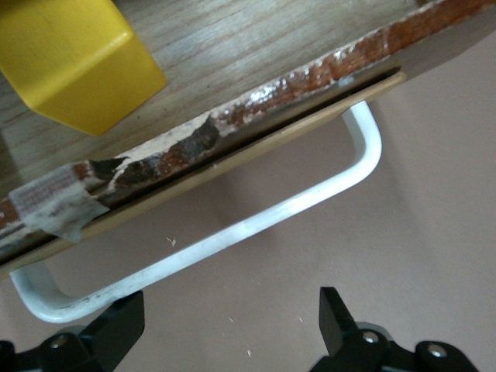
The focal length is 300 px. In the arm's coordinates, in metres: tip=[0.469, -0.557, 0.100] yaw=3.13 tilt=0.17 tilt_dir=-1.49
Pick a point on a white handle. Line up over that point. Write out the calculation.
White handle: pixel (40, 294)
Going straight down, the gripper lands at: (241, 267)
Error right in the picture ≈ -0.082 m
Error up in the picture ≈ 0.014 m (measured in the arm's xy plane; from this camera angle, the point appears below the landing spot)
Picture right, in the arm's axes = (cos(yaw), sin(yaw)) = (cos(3.13), sin(3.13)) = (-1.000, 0.012)
Picture up, in the arm's axes = (-sin(yaw), cos(yaw)) = (-0.012, -1.000)
Move = error right · picture right + error up · picture up = -0.082 · (-1.000, 0.012) + 0.014 · (-0.012, -1.000) = (0.082, -0.015) m
Goal = tip + move = (0.469, -0.557) + (0.082, -0.015) = (0.551, -0.572) m
Length of the move = √(0.082² + (-0.015)²) = 0.083 m
Lined up before the move (within 0.02 m)? 0.083 ≥ 0.02, so no
